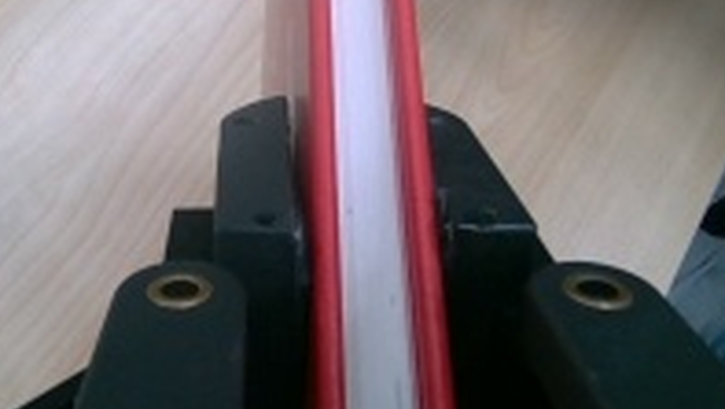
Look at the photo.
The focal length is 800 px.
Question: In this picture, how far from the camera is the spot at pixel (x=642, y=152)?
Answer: Maybe 44.2 centimetres.

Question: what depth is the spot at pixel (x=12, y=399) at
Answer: 29.3 centimetres or so.

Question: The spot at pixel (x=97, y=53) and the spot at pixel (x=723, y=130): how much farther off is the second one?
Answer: I'd say 12.6 centimetres.

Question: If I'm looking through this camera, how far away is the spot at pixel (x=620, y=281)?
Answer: It's roughly 7.8 centimetres from the lens.

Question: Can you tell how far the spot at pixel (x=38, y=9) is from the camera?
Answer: Roughly 33.7 centimetres from the viewpoint.

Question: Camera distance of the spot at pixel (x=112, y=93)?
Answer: Close to 34.0 centimetres.

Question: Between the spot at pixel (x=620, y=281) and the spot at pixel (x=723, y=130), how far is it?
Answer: Somewhere around 43.0 centimetres.

